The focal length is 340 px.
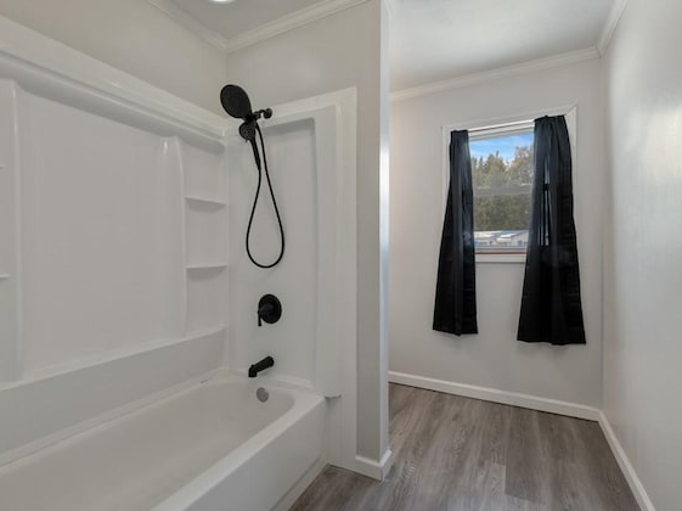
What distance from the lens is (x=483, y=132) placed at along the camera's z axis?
266cm

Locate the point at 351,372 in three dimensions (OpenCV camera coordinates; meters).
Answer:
(0.05, 0.60, 1.74)

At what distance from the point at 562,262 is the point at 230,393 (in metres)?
2.29

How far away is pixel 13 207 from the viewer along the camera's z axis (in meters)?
1.16

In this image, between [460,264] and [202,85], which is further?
[460,264]

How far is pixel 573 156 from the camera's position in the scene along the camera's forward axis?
2.37 m

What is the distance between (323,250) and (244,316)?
27.1 inches

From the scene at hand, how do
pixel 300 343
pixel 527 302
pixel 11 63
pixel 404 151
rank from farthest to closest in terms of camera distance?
pixel 404 151, pixel 527 302, pixel 300 343, pixel 11 63

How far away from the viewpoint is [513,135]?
8.55 ft

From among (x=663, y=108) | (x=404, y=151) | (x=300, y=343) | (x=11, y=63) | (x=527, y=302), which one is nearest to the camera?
(x=11, y=63)

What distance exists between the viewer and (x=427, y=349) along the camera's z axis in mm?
2816

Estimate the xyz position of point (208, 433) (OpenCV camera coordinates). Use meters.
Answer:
(-0.71, 0.95, 1.79)

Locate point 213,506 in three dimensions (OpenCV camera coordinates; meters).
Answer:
(-0.40, 0.79, 1.06)

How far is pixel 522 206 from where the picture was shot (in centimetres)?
259

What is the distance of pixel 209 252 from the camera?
1.97 metres

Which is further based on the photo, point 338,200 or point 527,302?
point 527,302

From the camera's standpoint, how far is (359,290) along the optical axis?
1730 millimetres

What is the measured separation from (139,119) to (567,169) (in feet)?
8.52

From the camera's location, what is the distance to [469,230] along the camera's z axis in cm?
264

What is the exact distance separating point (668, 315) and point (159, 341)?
2.19 metres

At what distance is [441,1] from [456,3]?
0.27 feet

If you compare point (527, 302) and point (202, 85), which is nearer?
point (202, 85)

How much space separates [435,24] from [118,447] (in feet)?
8.91
